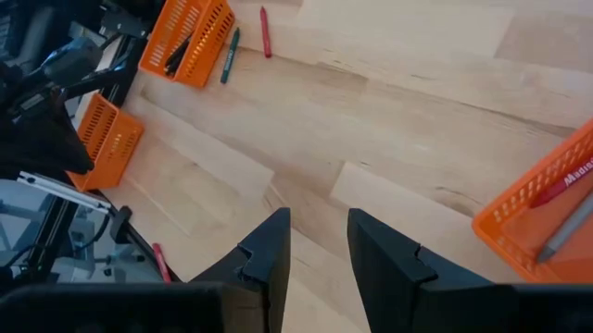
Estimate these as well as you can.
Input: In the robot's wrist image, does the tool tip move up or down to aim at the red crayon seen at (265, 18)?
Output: In the picture, up.
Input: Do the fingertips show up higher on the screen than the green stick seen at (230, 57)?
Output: No.
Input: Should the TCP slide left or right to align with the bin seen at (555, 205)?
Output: Should be right.
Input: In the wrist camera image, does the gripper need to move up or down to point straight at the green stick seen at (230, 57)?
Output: Up from the camera's view.
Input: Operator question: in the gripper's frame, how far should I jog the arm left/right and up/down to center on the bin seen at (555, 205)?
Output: Move 18.2 cm to the right and 4.7 cm down.
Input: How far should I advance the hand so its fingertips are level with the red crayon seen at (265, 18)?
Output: Still 37.8 cm.
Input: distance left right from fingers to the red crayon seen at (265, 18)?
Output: 5.3 cm to the left, more or less.
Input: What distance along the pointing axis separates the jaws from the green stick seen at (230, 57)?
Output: The green stick seen at (230, 57): 37.9 cm.
